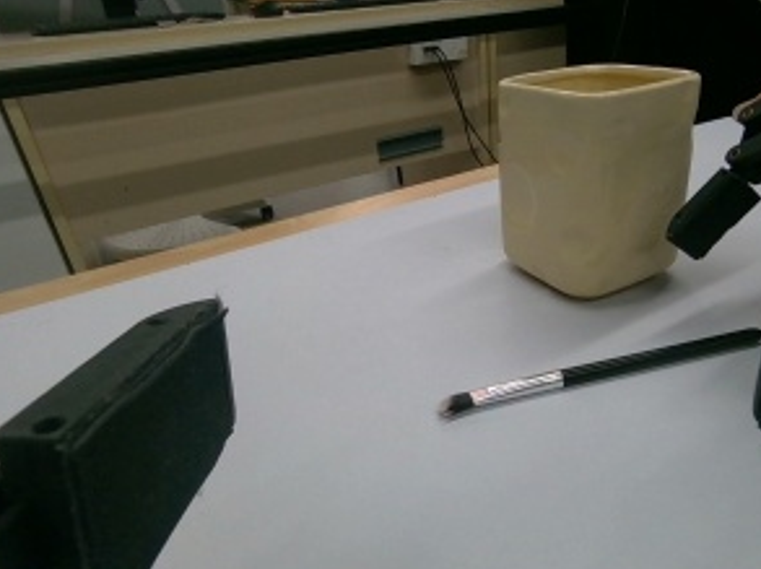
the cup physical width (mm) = 97
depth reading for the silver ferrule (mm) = 242
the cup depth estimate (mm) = 254
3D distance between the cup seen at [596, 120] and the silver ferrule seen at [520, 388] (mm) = 124
